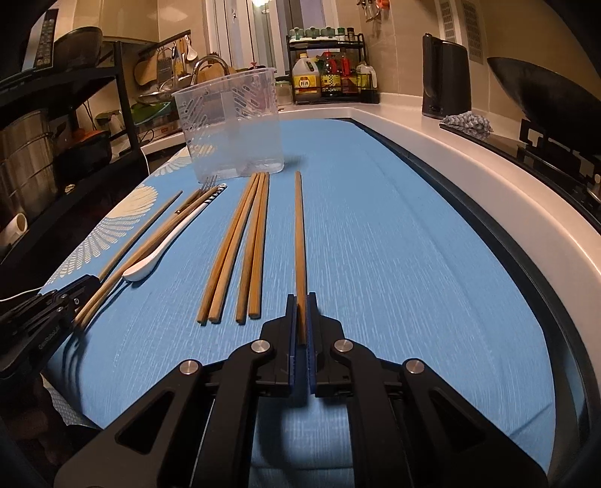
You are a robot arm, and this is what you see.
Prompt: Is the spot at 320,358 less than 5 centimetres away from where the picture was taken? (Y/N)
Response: N.

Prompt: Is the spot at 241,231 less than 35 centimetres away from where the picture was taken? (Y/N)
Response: Y.

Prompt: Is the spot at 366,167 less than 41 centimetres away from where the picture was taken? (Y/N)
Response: Y.

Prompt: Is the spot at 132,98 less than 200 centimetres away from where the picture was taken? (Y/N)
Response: Y.

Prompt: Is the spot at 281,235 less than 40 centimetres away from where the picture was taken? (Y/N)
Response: Y.

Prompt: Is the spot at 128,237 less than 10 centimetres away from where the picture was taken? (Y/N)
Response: N.

